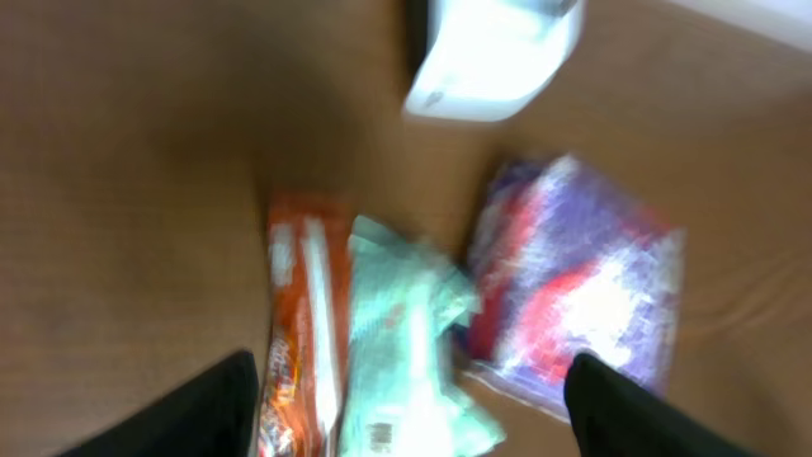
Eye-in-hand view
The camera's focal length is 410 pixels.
Query: In this image, is the teal packet at (412, 417) less than 170 millimetres from the tips of the fingers? (yes/no)
Result: Yes.
